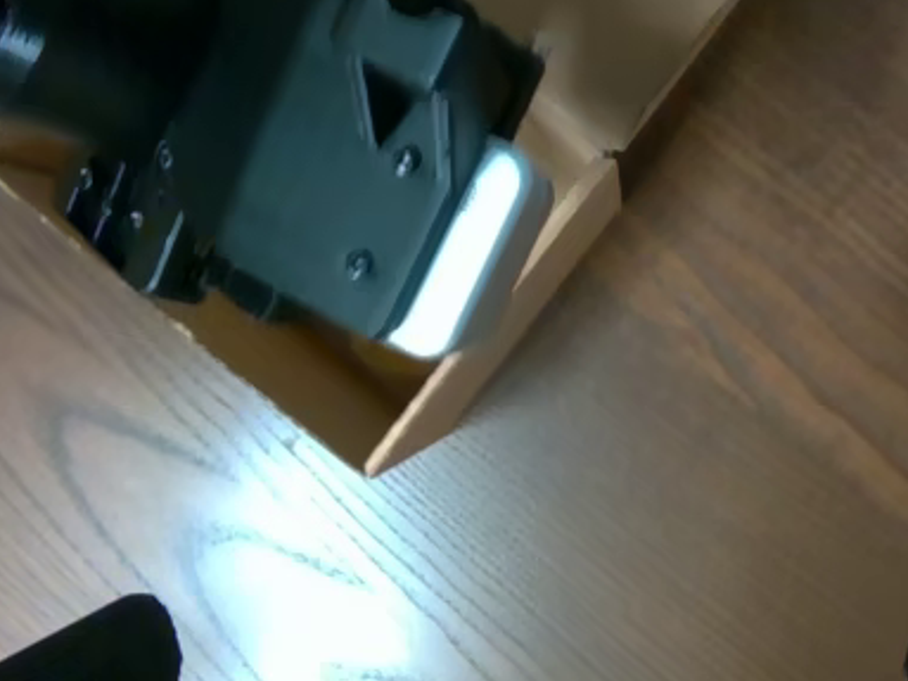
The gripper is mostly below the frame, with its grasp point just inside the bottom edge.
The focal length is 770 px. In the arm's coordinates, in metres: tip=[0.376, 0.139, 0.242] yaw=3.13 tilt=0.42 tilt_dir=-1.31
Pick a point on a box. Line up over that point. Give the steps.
Box: pixel (619, 10)
Spot straight below the gripper: (601, 439)
Error right in the picture ≈ 0.008 m
Error up in the picture ≈ 0.142 m
Picture right, in the arm's axes = (cos(yaw), sin(yaw)) = (cos(3.13), sin(3.13)) = (-1.000, 0.012)
Picture up, in the arm's axes = (-sin(yaw), cos(yaw)) = (-0.012, -1.000)
Move = error right * picture right + error up * picture up = 0.008 * (-1.000, 0.012) + 0.142 * (-0.012, -1.000) = (-0.010, -0.142) m
New position = tip + move = (0.376, 0.139) + (-0.010, -0.142) = (0.366, -0.003) m
Length of the move = sqrt((-0.010)^2 + (-0.142)^2) = 0.142 m
Already lined up (within 0.02 m)? 0.142 >= 0.02, so no
